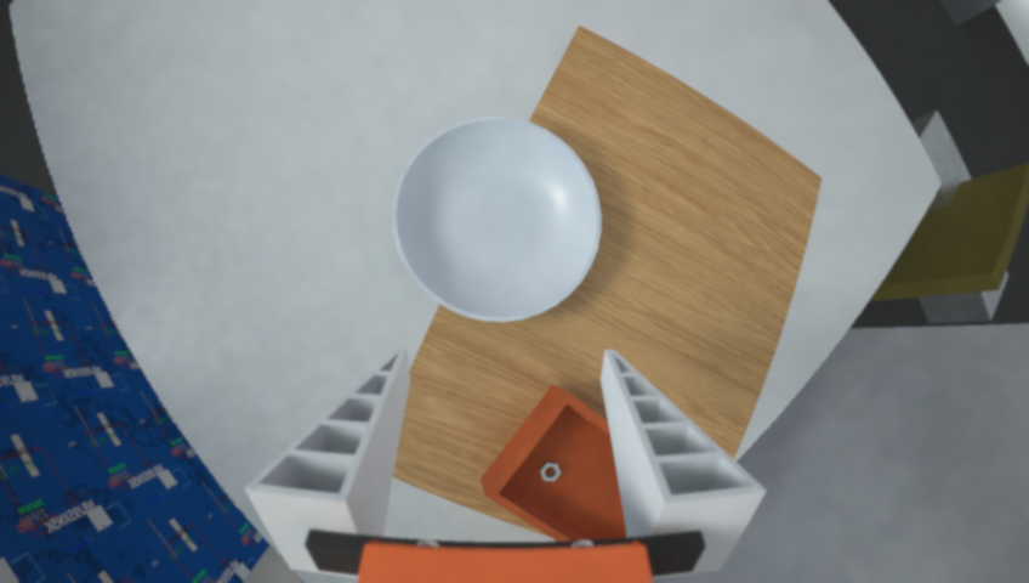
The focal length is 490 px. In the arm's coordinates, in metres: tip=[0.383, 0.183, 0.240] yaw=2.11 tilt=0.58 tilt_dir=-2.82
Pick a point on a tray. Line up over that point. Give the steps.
Tray: pixel (579, 479)
Where the gripper would land: (473, 346)
Offset right in the image ≈ 0.076 m
Offset up in the image ≈ -0.097 m
Image right, in the arm's axes = (cos(yaw), sin(yaw)) = (cos(2.11), sin(2.11)) = (-0.513, 0.858)
Image up, in the arm's axes = (-sin(yaw), cos(yaw)) = (-0.858, -0.513)
Move = offset right × image right + offset up × image up = 0.076 × (-0.513, 0.858) + (-0.097) × (-0.858, -0.513) = (0.044, 0.115) m
New position = tip + move = (0.383, 0.183) + (0.044, 0.115) = (0.427, 0.298) m
Length of the move = √(0.044² + 0.115²) = 0.123 m
Lined up before moving (within 0.02 m)? 0.123 ≥ 0.02, so no
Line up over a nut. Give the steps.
Nut: pixel (552, 475)
Where the gripper would land: (473, 346)
Offset right in the image ≈ 0.055 m
Offset up in the image ≈ -0.091 m
Image right, in the arm's axes = (cos(yaw), sin(yaw)) = (cos(2.11), sin(2.11)) = (-0.513, 0.858)
Image up, in the arm's axes = (-sin(yaw), cos(yaw)) = (-0.858, -0.513)
Move = offset right × image right + offset up × image up = 0.055 × (-0.513, 0.858) + (-0.091) × (-0.858, -0.513) = (0.050, 0.094) m
New position = tip + move = (0.383, 0.183) + (0.050, 0.094) = (0.433, 0.277) m
Length of the move = √(0.050² + 0.094²) = 0.106 m
Lined up before moving (within 0.02 m)? 0.106 ≥ 0.02, so no
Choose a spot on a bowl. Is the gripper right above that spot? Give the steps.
Bowl: pixel (496, 219)
Where the gripper would land: (473, 346)
Offset right in the image ≈ 0.016 m
Offset up in the image ≈ 0.089 m
Image right, in the arm's axes = (cos(yaw), sin(yaw)) = (cos(2.11), sin(2.11)) = (-0.513, 0.858)
Image up, in the arm's axes = (-sin(yaw), cos(yaw)) = (-0.858, -0.513)
Move = offset right × image right + offset up × image up = 0.016 × (-0.513, 0.858) + 0.089 × (-0.858, -0.513) = (-0.085, -0.032) m
New position = tip + move = (0.383, 0.183) + (-0.085, -0.032) = (0.298, 0.151) m
Length of the move = √((-0.085)² + (-0.032)²) = 0.091 m
Lined up (within 0.02 m)? 0.091 ≥ 0.02, so no
